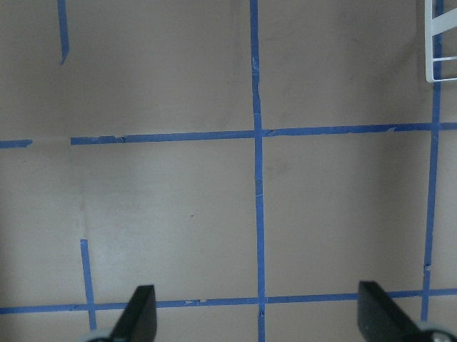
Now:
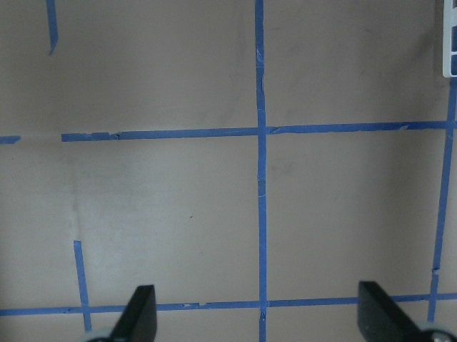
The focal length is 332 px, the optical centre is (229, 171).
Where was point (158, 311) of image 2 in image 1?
[160, 309]
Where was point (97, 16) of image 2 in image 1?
[105, 29]
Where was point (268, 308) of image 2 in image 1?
[266, 305]
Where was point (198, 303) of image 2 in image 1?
[199, 300]
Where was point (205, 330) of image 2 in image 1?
[206, 326]
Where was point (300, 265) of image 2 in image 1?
[296, 262]
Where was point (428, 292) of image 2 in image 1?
[421, 288]
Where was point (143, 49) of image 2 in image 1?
[148, 59]
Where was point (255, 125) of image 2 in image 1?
[252, 128]
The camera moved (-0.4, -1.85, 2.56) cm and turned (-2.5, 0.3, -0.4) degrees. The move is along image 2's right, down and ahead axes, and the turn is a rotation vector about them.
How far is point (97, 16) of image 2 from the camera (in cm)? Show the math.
In image 1: (105, 29)
Lens distortion: small
Corrected for the turn = (105, 29) rotated by (2.5, -0.3, 0.4) degrees = (102, 10)
Shift in y = 10 - 16 = -6 px, too small to triangulate
Depth by eye ≈ 38.9 cm
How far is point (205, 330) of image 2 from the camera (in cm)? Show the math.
In image 1: (206, 326)
Lens distortion: small
Corrected for the turn = (206, 326) rotated by (2.5, -0.3, 0.4) degrees = (204, 309)
Shift in y = 309 - 330 = -21 px
Pixels from centre = 309 - 171 = 138 px
Depth = (focal length × move down - pixels from centre × move ahead) / shift = (332 × (-1.85) - 138 × 2.56) / (-21) = (-614.2 - 353.28) / (-21) = -967.48 / (-21) = 46.1 cm
